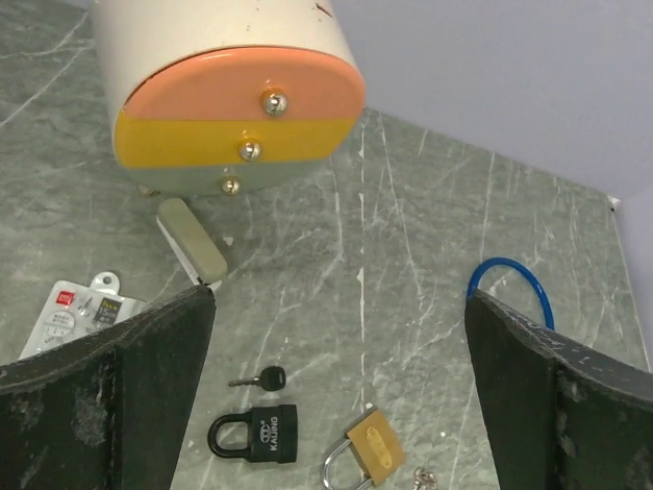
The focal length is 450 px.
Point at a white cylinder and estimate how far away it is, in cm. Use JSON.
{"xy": [228, 83], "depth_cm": 34.5}
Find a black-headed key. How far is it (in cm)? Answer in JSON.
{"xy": [260, 381], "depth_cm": 49.1}
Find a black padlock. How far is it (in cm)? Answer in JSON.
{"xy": [254, 435], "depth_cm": 44.8}
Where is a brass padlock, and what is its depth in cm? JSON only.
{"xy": [369, 451], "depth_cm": 50.5}
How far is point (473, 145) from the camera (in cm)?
81.2
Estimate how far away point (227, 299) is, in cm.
51.0
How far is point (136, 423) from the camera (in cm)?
9.7
